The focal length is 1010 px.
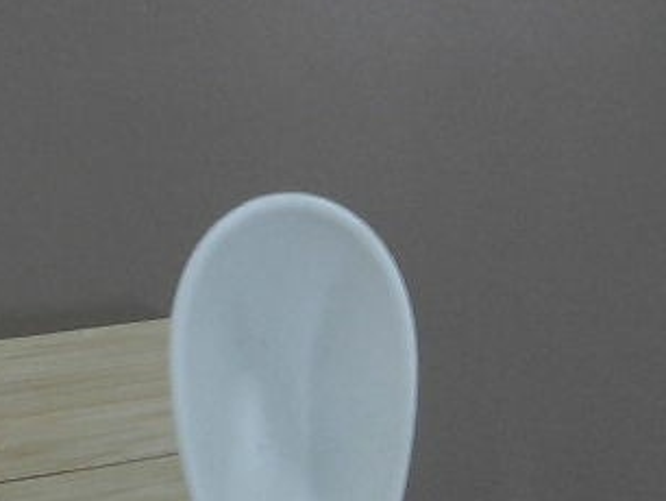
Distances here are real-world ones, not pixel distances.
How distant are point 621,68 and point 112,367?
187 millimetres

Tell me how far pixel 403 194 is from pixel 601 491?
100 mm

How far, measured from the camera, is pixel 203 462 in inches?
6.58

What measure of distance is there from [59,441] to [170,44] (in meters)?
0.116

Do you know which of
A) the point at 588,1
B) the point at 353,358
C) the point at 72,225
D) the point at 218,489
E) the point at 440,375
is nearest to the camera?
the point at 218,489

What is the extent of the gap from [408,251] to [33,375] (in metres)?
0.111

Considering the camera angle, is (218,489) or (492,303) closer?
(218,489)

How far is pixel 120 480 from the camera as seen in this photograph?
0.238 m

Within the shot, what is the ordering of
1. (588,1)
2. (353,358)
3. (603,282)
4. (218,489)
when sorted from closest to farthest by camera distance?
1. (218,489)
2. (353,358)
3. (603,282)
4. (588,1)

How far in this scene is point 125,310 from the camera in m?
0.262

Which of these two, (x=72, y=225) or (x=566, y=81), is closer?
(x=72, y=225)

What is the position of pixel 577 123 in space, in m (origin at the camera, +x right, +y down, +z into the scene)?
(0.074, -0.039, 0.318)

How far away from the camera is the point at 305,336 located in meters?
0.187

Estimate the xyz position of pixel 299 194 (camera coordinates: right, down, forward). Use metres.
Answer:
(-0.010, -0.016, 0.284)

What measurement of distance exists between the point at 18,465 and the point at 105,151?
0.287ft

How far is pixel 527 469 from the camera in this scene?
287 millimetres

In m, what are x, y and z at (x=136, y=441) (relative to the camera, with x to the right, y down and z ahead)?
(-0.048, 0.046, 0.241)

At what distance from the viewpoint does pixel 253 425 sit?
0.565 feet

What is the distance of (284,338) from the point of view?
7.26 inches

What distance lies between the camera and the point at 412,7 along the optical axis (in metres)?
0.310

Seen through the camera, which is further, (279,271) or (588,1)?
(588,1)

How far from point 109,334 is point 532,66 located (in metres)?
0.156

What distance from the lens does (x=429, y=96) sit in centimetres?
30.5
